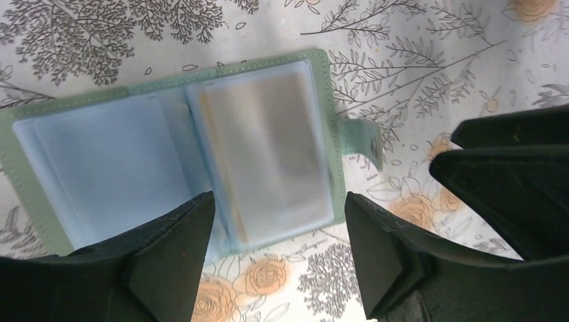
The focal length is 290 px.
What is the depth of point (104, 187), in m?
0.14
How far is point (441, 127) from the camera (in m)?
0.19
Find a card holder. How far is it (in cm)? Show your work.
Position in the image: (228, 130)
Endpoints: (23, 202), (378, 133)
Apparent size = √((378 − 23)² + (202 − 133)²) = 362 px
Real size ≈ 17.6 cm
Depth = focal length × real size ÷ apparent size = 290 × 17.6 ÷ 362 = 14.1 cm
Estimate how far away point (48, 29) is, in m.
0.12
